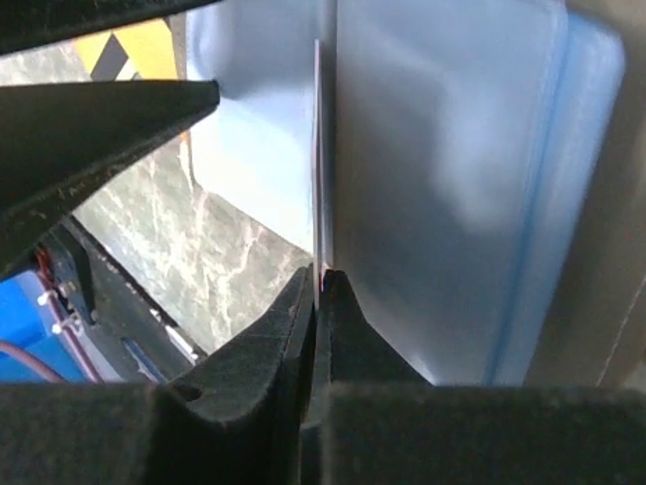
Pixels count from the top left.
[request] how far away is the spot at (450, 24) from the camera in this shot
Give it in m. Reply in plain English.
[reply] Approximately 0.107 meters.
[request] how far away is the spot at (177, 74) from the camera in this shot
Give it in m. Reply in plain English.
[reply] Approximately 0.207 meters.
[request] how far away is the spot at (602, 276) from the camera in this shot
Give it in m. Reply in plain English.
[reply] Approximately 0.108 meters.
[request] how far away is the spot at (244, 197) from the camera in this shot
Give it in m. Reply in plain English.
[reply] Approximately 0.192 meters.
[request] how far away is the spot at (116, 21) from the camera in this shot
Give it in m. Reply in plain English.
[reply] Approximately 0.129 meters.
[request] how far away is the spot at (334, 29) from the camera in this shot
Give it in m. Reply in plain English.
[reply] Approximately 0.132 meters.
